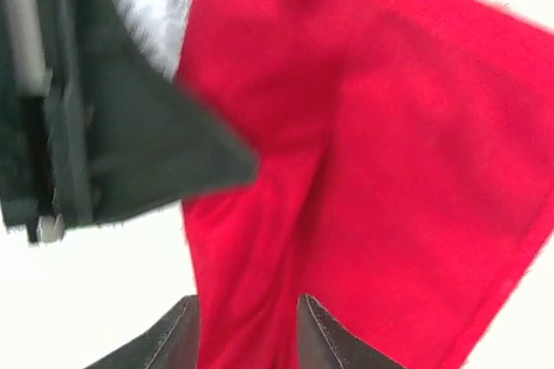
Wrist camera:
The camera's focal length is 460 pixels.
Looking at this frame, how far are the fingertips from the cloth at 428,130, in centimeters?

About 11.4 cm.

